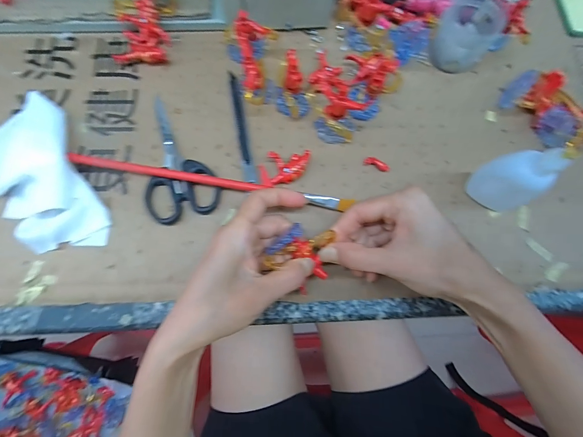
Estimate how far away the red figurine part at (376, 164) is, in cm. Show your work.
Opposite edges: (364, 159), (389, 169)
Physical size ≈ 2.6 cm
Size in the image = √((389 − 364)² + (169 − 159)²) = 27 px
Focal length ≈ 300 px
Distance from the camera = focal length × physical size / size in the image = 300 × 2.6 / 27 = 28.9 cm
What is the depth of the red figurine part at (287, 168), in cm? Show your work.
Opposite edges: (258, 168), (306, 168)
Physical size ≈ 4.4 cm
Size in the image = 306 − 258 = 48 px
Distance from the camera = focal length × physical size / size in the image = 300 × 4.4 / 48 = 27.5 cm
